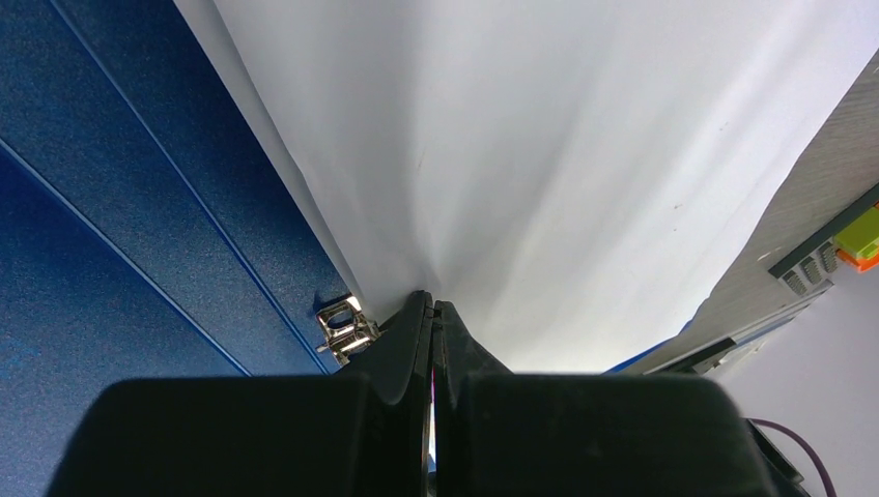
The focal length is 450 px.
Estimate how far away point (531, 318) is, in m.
0.215
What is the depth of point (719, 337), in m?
0.474
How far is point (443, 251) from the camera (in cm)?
14.6
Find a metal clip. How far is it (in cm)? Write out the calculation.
Pixel: (352, 331)
Endpoints: (316, 349), (363, 315)
Size in the image = sqrt((363 - 316)^2 + (349 - 315)^2) = 58 px
Physical size ≈ 1.9 cm
Distance = focal length * physical size / size in the image = 450 * 1.9 / 58 = 14.7 cm
